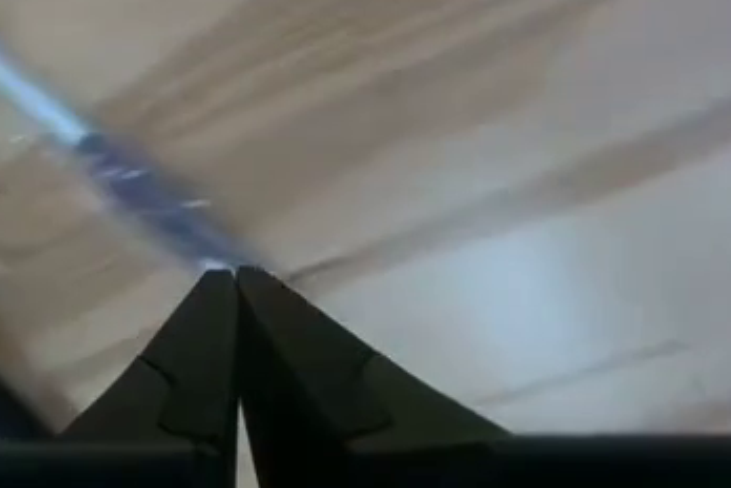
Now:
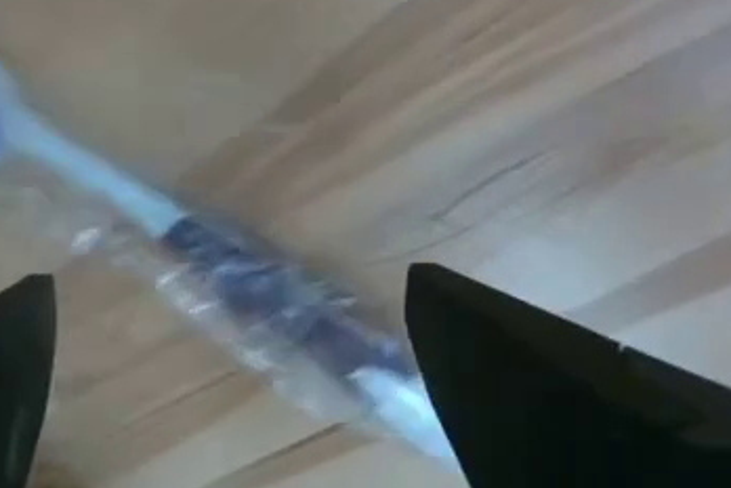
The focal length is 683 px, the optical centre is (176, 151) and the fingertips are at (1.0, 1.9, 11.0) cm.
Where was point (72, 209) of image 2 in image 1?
[16, 118]
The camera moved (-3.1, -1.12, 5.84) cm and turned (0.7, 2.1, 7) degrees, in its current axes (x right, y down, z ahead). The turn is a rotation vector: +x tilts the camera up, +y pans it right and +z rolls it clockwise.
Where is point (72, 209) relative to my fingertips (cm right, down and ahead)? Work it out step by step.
Same point in image 1: (16, 118)
Lens distortion: small
Without the rotation = (16, 118) rotated by (-0.7, -2.1, -7) degrees = (-13, 148)
Shift in x = -13 - 72 = -85 px
Pixels from centre = -13 - 176 = -189 px
Depth = (focal length * move right - pixels from centre * move ahead) / shift = (683 * (-3.1) - (-189) * 5.84) / (-85) = (-2117.3 - (-1103.76)) / (-85) = -1013.54 / (-85) = 11.9 cm
Right of the camera = (x - centre x) * depth / focal length = (72 - 176) * 11.9 / 683 = -1.8 cm
Down from the camera = (y - centre y) * depth / focal length = (209 - 151) * 11.9 / 683 = 1.0 cm
Offset = (right, down, depth) - fingertips = (-1.8, 1.0, 11.9) - (1.0, 1.9, 11.0) = (-2.8, -0.9, 0.9) cm
Between the fingers? maybe
